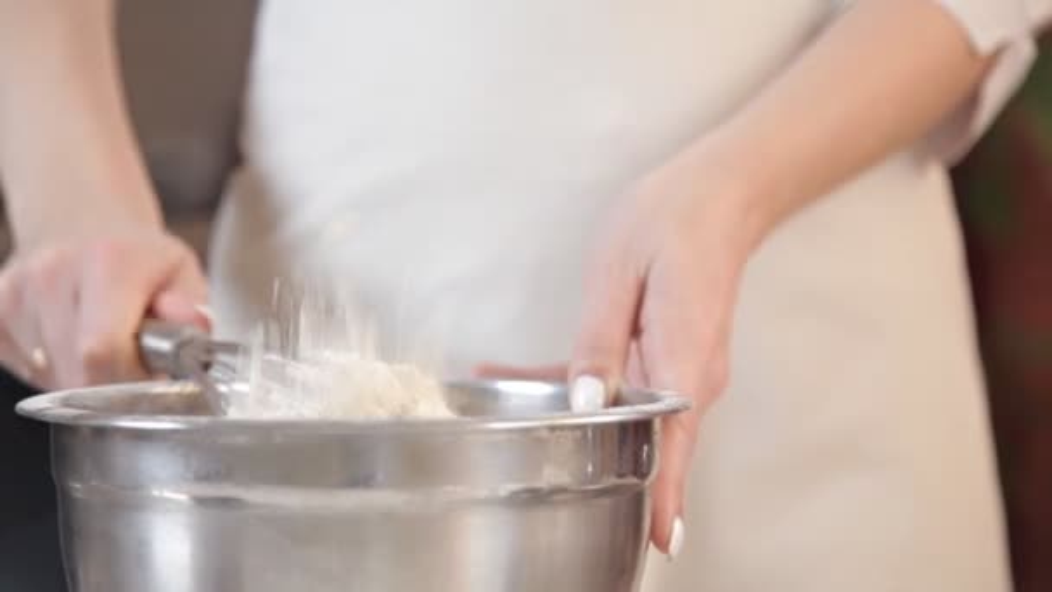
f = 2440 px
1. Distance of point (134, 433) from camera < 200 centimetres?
yes
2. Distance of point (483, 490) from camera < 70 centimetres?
no
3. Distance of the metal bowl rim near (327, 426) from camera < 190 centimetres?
yes
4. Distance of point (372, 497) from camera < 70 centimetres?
no
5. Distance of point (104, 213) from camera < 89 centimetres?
no
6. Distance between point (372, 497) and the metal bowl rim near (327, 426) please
4 centimetres
